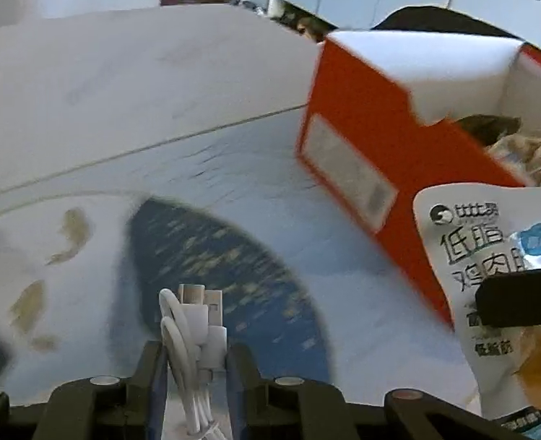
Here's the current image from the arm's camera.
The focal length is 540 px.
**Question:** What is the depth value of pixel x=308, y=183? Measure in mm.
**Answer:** 424 mm

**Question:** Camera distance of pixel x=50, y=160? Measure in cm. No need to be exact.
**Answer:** 38 cm

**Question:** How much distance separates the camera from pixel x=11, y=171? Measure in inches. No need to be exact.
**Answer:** 14 in

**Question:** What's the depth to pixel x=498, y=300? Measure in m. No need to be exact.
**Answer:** 0.17 m

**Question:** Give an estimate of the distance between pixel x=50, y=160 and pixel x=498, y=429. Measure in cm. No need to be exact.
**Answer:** 37 cm

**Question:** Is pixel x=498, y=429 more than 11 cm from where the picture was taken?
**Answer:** no

